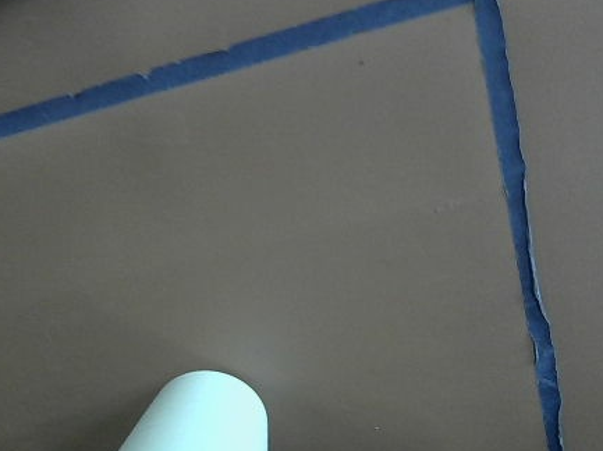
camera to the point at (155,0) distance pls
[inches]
9.9 inches.

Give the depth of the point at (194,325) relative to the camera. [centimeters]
30.5 centimeters.

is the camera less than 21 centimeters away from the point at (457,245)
No.

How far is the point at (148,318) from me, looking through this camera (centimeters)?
30.6 centimeters.

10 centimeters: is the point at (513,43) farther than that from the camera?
Yes.

